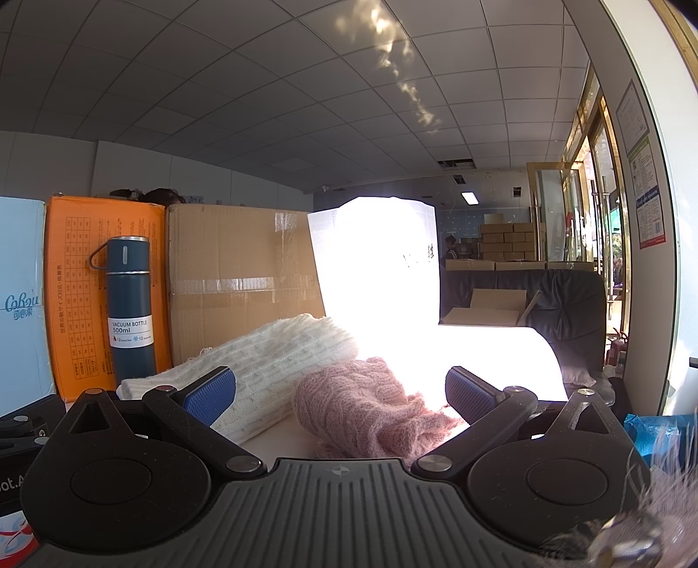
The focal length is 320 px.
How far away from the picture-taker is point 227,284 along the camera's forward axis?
0.492 metres

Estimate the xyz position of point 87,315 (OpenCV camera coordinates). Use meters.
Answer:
(-0.344, 0.033, 0.353)

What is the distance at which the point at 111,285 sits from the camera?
34.5cm

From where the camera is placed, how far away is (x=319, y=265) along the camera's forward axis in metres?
0.503

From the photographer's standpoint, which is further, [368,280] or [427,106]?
[427,106]

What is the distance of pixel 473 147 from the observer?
386.2 centimetres

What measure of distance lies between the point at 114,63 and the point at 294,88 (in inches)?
66.19

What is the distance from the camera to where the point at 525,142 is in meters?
3.414

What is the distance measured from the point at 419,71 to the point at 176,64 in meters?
2.038

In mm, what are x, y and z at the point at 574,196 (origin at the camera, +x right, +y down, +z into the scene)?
(3113, -1241, 3301)

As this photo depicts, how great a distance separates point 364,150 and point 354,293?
4.193 m

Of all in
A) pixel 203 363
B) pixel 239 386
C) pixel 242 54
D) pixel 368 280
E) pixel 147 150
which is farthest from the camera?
pixel 147 150

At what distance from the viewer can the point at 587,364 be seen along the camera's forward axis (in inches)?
47.57

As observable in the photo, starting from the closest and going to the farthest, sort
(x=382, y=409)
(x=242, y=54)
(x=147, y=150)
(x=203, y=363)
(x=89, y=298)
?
(x=382, y=409)
(x=203, y=363)
(x=89, y=298)
(x=242, y=54)
(x=147, y=150)

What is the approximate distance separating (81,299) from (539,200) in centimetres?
455.2

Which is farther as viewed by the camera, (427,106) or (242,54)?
(427,106)

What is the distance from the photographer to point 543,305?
1.410 m

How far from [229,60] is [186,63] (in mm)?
360

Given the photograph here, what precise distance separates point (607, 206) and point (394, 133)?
2.589 m

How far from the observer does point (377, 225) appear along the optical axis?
0.491m

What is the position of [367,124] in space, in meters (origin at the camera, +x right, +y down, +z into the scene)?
(0.346, -1.912, 3.399)

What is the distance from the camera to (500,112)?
279.2cm

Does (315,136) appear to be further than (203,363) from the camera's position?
Yes
